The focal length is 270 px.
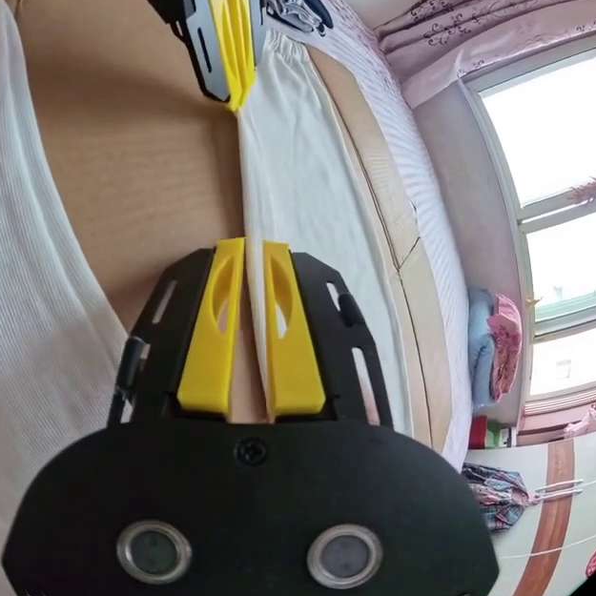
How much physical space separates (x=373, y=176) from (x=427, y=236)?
0.798 meters

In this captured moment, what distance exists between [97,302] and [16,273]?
0.234 feet

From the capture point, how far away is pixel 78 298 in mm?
168

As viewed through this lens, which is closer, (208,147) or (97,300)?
(97,300)

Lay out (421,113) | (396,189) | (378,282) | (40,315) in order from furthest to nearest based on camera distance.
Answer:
(421,113) → (396,189) → (378,282) → (40,315)

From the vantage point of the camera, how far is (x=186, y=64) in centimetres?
25.9

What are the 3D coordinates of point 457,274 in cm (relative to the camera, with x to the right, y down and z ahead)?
(146.3, -15.8, 227.8)

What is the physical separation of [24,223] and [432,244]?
173.3 centimetres

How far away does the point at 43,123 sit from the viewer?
0.428ft

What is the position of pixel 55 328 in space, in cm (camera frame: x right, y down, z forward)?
(-17.9, 3.3, 15.1)

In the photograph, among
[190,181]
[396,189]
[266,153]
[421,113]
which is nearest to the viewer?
[190,181]

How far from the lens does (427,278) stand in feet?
3.821

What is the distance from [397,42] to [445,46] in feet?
1.588

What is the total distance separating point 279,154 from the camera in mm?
413

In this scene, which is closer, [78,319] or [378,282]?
[78,319]

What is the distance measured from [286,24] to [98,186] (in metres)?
0.856

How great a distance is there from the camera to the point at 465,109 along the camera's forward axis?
2032 mm

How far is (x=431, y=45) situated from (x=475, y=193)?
1.538 m

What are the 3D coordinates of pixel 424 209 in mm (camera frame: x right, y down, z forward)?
(786, -497, 1500)

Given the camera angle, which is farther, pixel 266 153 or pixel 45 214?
pixel 266 153

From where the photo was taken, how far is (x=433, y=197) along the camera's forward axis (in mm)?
1897

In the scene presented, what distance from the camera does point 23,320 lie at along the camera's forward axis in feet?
0.432

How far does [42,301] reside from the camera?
0.467 ft
